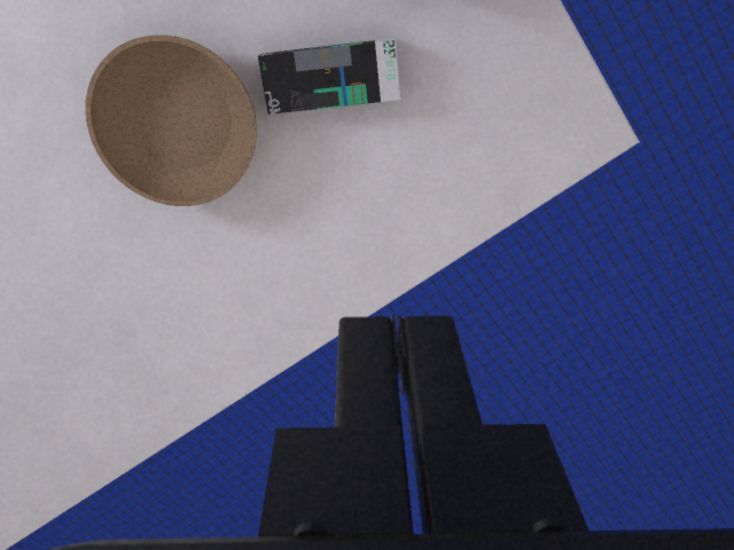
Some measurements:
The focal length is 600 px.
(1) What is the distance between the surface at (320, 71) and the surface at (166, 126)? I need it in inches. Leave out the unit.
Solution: 5.5
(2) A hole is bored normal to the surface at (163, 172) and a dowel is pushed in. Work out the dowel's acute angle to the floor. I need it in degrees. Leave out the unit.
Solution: 58
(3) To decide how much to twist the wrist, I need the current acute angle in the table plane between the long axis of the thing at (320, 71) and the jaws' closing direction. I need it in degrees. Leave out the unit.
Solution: 6
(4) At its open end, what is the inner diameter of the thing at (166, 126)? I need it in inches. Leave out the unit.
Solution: 4.9
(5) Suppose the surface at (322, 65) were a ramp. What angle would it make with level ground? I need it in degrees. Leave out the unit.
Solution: 0
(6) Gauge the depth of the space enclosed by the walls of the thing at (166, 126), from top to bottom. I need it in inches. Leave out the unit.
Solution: 1.0
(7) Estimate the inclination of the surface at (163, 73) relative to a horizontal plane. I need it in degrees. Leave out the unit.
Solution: 1
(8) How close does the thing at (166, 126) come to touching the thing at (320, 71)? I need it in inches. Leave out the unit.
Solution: 0.4
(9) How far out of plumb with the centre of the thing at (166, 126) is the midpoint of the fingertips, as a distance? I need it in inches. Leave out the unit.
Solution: 6.6
